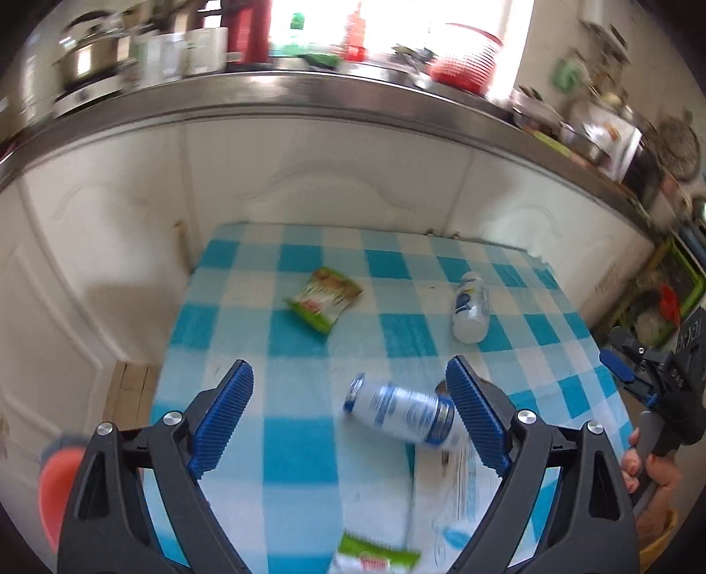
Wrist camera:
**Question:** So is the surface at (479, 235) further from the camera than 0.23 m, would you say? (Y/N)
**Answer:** Y

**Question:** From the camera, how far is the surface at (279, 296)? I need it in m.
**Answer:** 0.289 m

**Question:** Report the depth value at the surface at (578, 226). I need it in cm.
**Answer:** 46.2 cm

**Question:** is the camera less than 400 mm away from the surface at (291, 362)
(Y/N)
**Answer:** Y

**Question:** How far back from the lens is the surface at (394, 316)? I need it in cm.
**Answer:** 29.5 cm

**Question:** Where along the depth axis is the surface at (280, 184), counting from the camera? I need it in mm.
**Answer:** 344 mm

